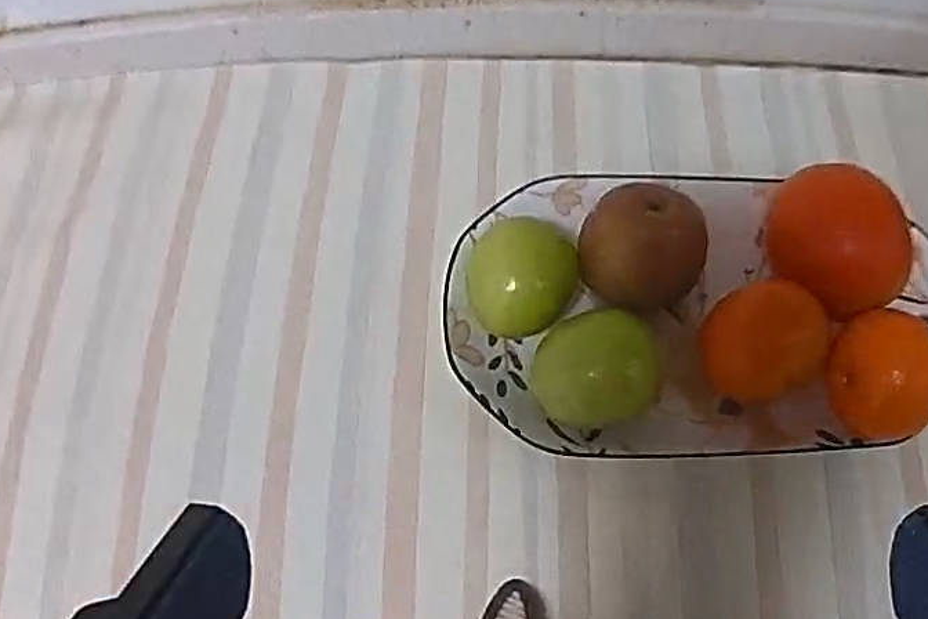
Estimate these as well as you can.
Width-wise, the green apple @ [525, 275] comes in at 2.0in.
The vector from the large orange @ [838, 232] to the plate @ [693, 426] has a length of 4.6in.
The large orange @ [838, 232] measures 3.1in across.
